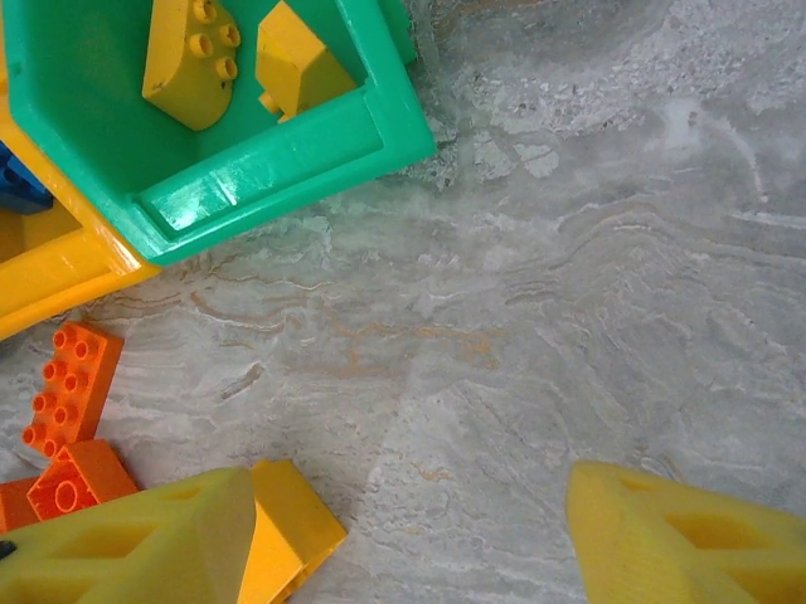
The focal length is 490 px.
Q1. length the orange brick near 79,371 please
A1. Looks like 62 millimetres.

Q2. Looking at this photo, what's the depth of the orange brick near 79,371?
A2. 228 millimetres.

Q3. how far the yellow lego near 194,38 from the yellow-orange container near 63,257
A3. Close to 104 millimetres.

